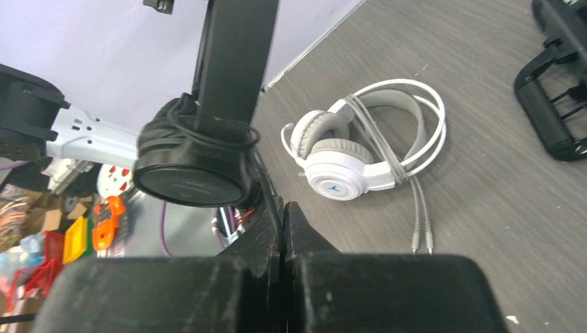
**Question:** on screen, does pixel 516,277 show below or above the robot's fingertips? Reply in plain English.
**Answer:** In the photo, pixel 516,277 is below the robot's fingertips.

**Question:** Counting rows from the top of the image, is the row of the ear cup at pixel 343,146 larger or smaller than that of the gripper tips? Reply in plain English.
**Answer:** The row number is smaller for the ear cup at pixel 343,146.

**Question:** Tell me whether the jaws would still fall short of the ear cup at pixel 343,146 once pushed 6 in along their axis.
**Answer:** yes

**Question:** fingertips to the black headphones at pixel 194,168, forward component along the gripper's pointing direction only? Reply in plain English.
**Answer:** Projected onto the approach axis, the distance from the fingertips to the black headphones at pixel 194,168 comes to 0.6 in.

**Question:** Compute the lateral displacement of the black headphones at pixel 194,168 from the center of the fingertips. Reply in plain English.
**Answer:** The side-to-side move that centers the gripper on the black headphones at pixel 194,168 is 1.8 in to the left.

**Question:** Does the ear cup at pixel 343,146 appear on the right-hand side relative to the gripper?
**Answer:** yes

